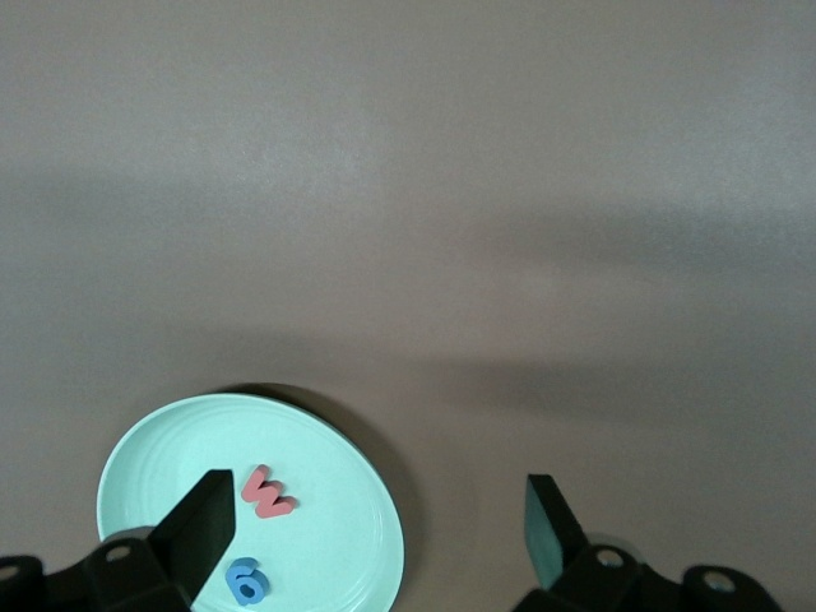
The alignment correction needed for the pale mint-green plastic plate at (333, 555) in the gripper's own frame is 43 mm left and 116 mm down.
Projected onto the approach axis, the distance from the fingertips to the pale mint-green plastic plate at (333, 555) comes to 157 mm.
